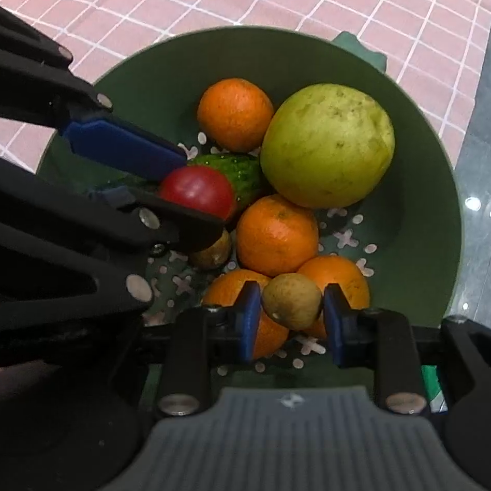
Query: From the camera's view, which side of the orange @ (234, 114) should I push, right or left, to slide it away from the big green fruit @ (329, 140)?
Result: right
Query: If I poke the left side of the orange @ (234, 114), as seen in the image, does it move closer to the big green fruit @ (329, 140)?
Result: yes
